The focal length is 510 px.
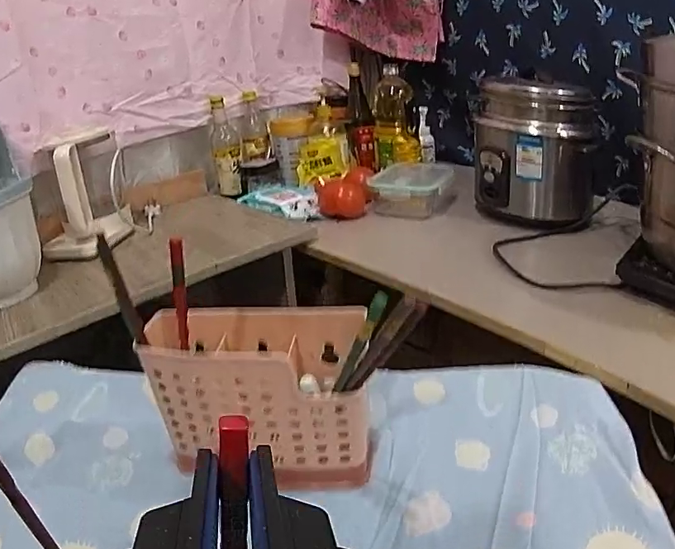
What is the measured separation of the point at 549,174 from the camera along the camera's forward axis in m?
0.851

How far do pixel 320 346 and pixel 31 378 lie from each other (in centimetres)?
41.7

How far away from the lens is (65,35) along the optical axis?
837mm

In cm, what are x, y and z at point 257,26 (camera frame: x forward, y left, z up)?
(116.0, 17.0, 62.1)

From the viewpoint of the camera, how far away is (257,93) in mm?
1191

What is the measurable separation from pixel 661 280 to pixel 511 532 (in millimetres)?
452

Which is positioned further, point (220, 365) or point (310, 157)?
point (310, 157)

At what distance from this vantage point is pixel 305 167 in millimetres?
1104

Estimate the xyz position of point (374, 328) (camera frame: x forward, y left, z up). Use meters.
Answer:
(0.317, -0.023, -0.033)

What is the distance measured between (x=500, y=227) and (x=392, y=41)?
2.038ft

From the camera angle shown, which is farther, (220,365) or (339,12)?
(339,12)

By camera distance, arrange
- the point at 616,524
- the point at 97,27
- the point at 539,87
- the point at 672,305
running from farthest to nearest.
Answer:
the point at 97,27, the point at 539,87, the point at 672,305, the point at 616,524

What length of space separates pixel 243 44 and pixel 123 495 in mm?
1049

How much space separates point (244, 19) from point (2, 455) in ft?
3.510

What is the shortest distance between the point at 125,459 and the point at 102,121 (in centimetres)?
75.8

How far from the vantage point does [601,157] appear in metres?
1.047

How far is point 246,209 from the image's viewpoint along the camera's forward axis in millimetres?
1024

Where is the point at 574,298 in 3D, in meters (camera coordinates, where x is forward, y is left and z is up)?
(0.670, -0.337, -0.024)

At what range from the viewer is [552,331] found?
0.599m

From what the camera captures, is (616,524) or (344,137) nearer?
(616,524)

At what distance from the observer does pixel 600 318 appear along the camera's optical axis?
62.1 cm

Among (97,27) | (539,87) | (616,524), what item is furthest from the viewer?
(97,27)

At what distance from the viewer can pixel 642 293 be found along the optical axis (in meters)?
0.674
